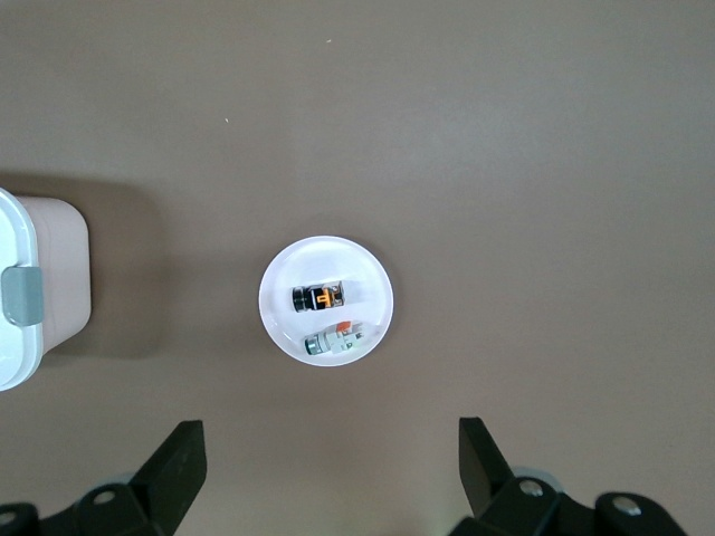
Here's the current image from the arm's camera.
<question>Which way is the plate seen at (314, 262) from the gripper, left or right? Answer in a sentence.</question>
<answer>To reach the plate, the hand has to go left.</answer>
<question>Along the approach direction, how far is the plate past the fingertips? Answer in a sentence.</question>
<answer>For the fingertips to be even with the plate, the arm must advance 438 mm.</answer>
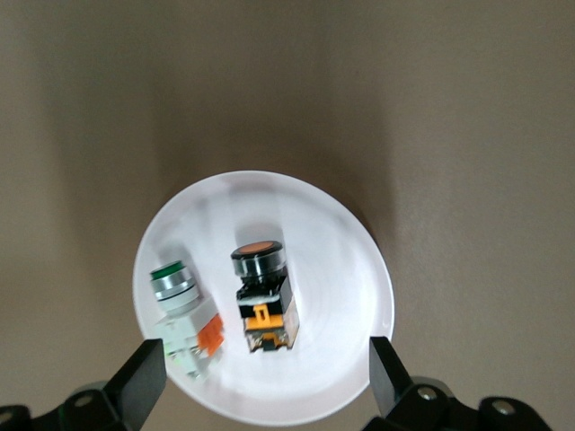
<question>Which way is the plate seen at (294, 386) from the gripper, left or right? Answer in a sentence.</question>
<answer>To reach the plate, the hand has to go right.</answer>
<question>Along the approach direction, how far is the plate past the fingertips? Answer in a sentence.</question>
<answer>For the fingertips to be even with the plate, the arm must advance 84 mm.</answer>
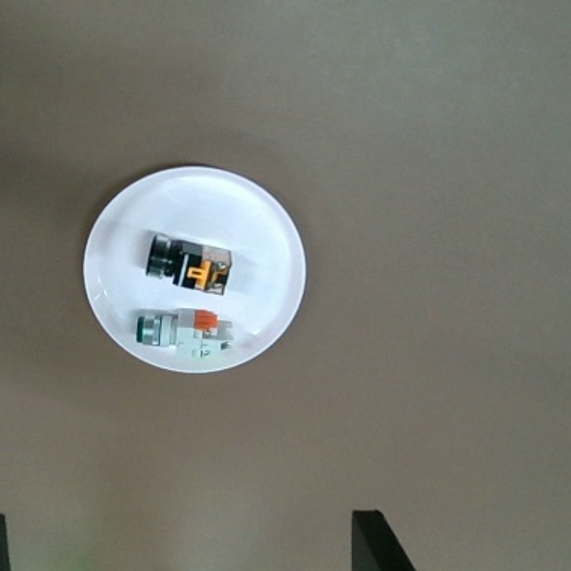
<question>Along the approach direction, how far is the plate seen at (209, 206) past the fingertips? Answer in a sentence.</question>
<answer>For the fingertips to be even with the plate seen at (209, 206), the arm must advance 325 mm.</answer>
